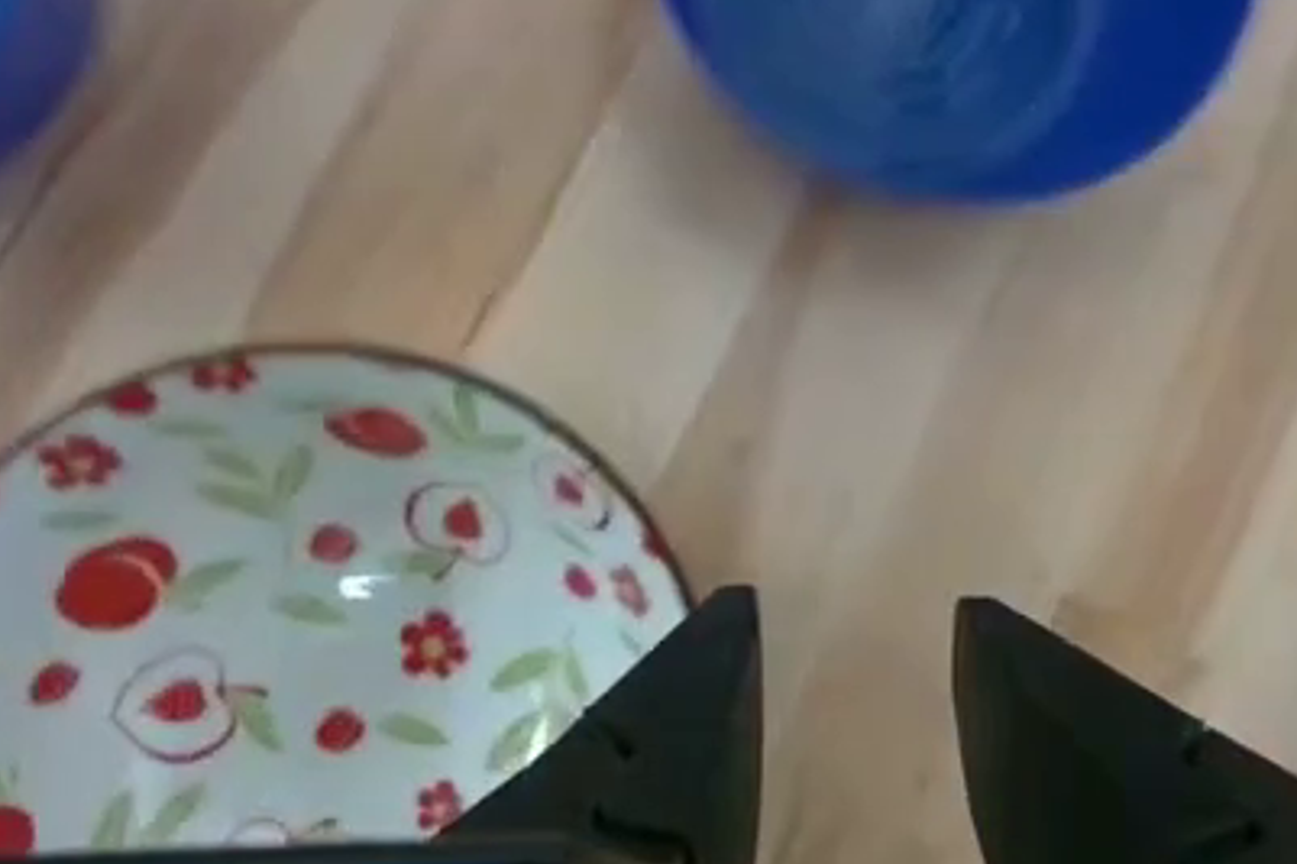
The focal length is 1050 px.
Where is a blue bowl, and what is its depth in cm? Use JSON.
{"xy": [962, 24], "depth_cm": 23.1}
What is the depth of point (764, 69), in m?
0.221
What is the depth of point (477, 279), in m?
0.214
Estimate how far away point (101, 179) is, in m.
0.200
